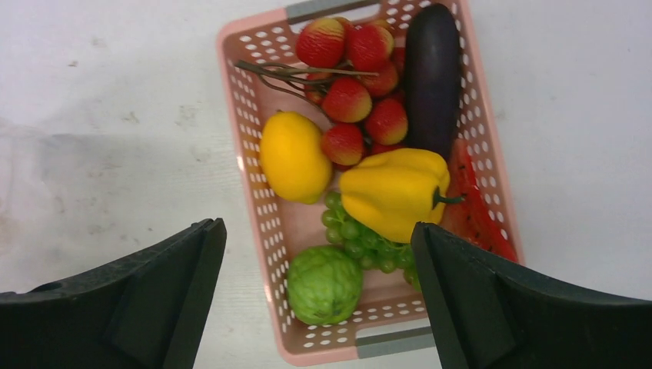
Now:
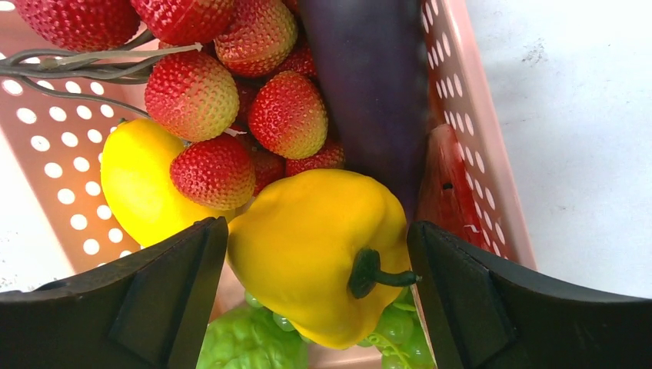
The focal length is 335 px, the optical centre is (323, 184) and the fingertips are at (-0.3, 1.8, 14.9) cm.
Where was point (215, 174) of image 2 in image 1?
[350, 142]
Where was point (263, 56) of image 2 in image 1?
[385, 88]
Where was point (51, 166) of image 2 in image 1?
[241, 125]
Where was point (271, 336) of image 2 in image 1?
[347, 256]
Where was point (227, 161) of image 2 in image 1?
[355, 137]
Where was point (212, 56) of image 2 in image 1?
[362, 82]
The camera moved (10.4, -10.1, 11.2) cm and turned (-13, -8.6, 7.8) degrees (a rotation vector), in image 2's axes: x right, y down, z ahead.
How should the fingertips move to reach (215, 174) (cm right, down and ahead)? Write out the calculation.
Match in image 1: (350, 142)
Lens distortion: small
With the camera's turn undone = (350, 142) rotated by (13, 8.6, -7.8) degrees = (393, 52)
Parallax in x = 393 − 215 = 178 px
Pixels from centre = 393 − 323 = 70 px
Depth = (focal length × move right − pixels from centre × move ahead) ÷ parallax = (335 × 10.4 − 70 × 11.2) ÷ 178 = (3484 − 784) ÷ 178 = 2700 ÷ 178 = 15.2 cm
Right of the camera = (x − centre x) × depth ÷ focal length = (215 − 323) × 15.2 ÷ 335 = -4.9 cm
Down from the camera = (y − centre y) × depth ÷ focal length = (174 − 184) × 15.2 ÷ 335 = -0.5 cm
From the fingertips = (right, down, depth) − fingertips = (-4.9, -0.5, 15.2) − (-0.3, 1.8, 14.9) = (-4.6, -2.3, 0.3) cm
Between the fingers? no
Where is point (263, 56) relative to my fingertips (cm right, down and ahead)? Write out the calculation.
Match in image 1: (385, 88)
Lens distortion: small
With the camera's turn undone = (385, 88) rotated by (13, 8.6, -7.8) degrees = (427, -20)
Parallax in x = 427 − 263 = 164 px
Pixels from centre = 427 − 323 = 104 px
Depth = (focal length × move right − pixels from centre × move ahead) ÷ parallax = (335 × 10.4 − 104 × 11.2) ÷ 164 = (3484 − 1164.8) ÷ 164 = 2319.2 ÷ 164 = 14.1 cm
Right of the camera = (x − centre x) × depth ÷ focal length = (263 − 323) × 14.1 ÷ 335 = -2.5 cm
Down from the camera = (y − centre y) × depth ÷ focal length = (56 − 184) × 14.1 ÷ 335 = -5.4 cm
From the fingertips = (right, down, depth) − fingertips = (-2.5, -5.4, 14.1) − (-0.3, 1.8, 14.9) = (-2.2, -7.2, -0.8) cm
Between the fingers? no
